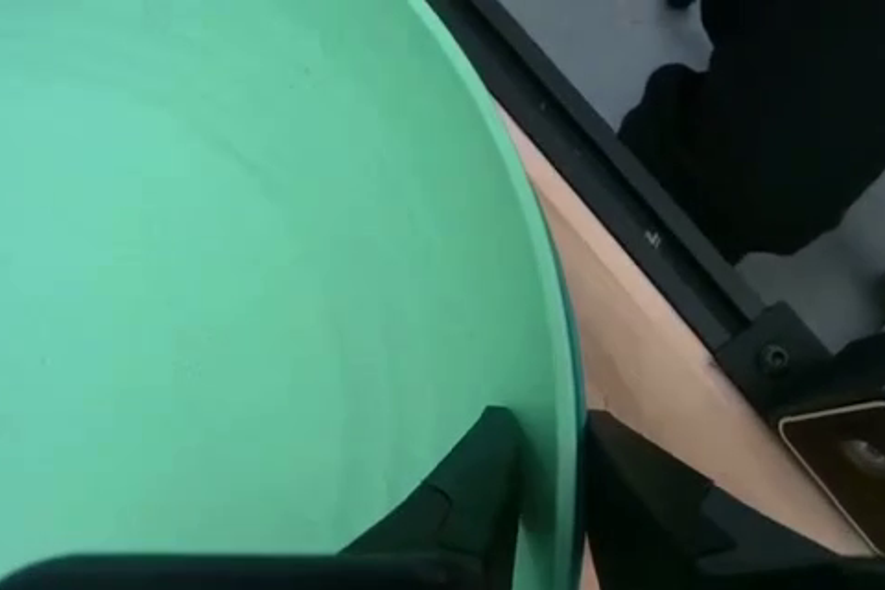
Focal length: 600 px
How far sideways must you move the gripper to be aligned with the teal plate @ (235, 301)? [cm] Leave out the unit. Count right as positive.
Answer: -7.5
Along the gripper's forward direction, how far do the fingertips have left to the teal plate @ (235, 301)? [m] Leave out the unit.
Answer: 0.042
